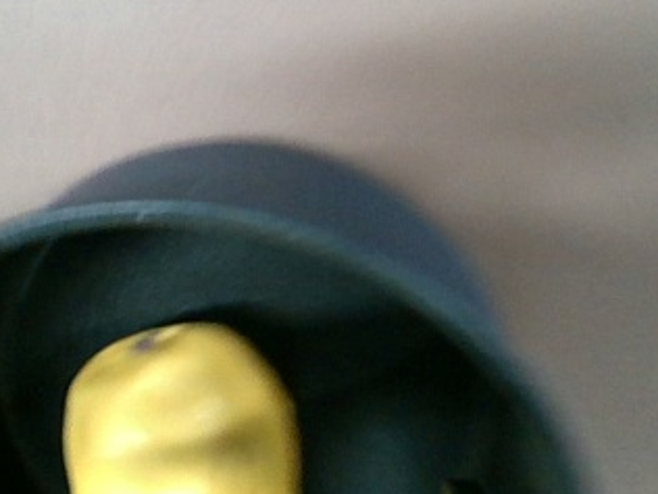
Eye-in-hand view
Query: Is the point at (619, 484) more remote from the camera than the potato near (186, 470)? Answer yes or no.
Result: yes
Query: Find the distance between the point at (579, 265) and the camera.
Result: 23.3 centimeters
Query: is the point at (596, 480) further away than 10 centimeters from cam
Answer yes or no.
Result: yes
